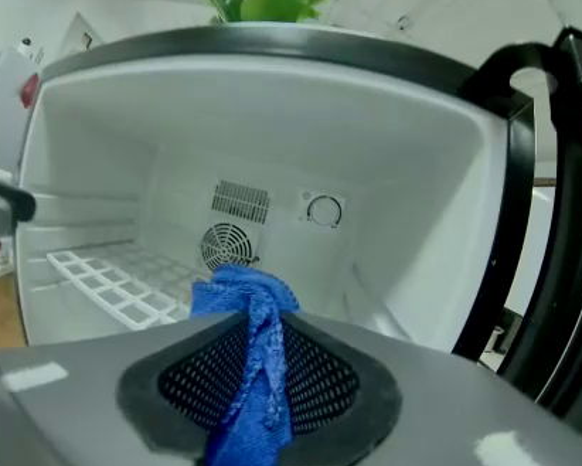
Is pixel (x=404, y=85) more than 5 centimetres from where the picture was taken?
yes
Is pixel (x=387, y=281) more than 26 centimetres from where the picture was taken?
no
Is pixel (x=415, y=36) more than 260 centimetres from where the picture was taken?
no
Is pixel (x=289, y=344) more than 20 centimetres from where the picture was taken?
no
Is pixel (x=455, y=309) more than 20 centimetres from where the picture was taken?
no
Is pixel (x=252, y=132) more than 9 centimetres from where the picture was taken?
yes
